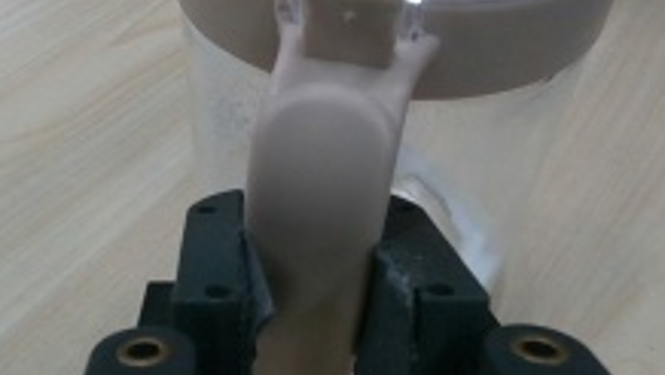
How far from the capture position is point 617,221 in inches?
7.90

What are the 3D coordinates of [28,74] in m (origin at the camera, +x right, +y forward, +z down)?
(-0.109, 0.226, -0.041)

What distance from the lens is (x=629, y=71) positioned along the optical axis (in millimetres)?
257

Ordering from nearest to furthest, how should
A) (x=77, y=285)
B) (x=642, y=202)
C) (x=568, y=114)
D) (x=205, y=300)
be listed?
(x=205, y=300) < (x=77, y=285) < (x=642, y=202) < (x=568, y=114)

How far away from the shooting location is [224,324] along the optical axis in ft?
0.241

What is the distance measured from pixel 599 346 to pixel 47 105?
0.181 metres

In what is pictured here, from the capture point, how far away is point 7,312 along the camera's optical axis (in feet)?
0.521

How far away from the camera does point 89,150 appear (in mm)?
202

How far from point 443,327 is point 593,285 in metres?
0.119

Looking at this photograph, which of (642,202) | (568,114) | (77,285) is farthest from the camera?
(568,114)

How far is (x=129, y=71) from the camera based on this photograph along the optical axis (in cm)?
23.2

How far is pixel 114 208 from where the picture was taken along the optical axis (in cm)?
18.6

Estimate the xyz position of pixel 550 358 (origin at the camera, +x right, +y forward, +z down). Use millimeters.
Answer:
(23, 74, 18)

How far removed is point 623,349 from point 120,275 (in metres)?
0.127

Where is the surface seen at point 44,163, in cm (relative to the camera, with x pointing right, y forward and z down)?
(-9.0, 19.6, -0.8)

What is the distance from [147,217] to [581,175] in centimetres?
13.3

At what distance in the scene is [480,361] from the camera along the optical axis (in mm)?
74

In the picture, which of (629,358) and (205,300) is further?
(629,358)

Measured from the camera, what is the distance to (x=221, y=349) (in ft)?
0.242

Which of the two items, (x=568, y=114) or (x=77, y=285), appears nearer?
(x=77, y=285)

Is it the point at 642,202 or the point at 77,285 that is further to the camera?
the point at 642,202

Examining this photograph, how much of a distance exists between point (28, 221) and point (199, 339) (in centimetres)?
12.9
